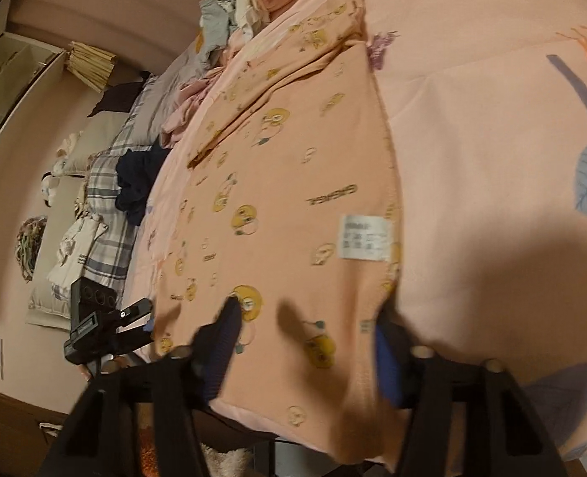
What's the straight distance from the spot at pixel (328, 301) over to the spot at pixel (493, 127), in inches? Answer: 4.7 inches
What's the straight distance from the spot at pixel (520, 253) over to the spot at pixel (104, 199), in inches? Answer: 42.8 inches
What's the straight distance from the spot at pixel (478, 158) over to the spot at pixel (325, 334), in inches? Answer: 4.4 inches
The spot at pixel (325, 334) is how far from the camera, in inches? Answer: 4.7 inches
